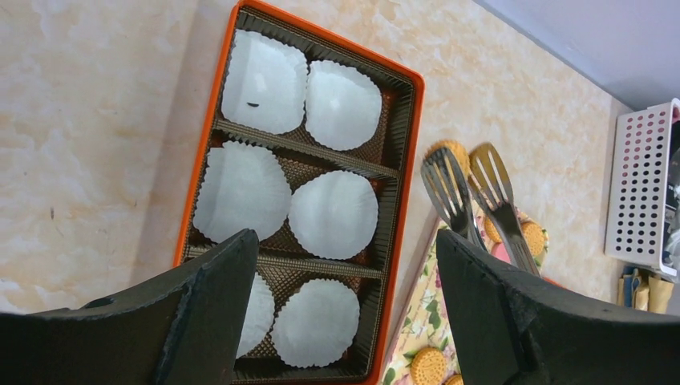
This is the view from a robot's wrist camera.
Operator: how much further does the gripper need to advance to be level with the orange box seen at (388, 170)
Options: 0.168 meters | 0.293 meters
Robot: 0.168 meters
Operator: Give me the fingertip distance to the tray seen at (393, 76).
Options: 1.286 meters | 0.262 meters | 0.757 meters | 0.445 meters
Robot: 0.262 meters
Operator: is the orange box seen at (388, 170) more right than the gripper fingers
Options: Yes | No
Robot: Yes
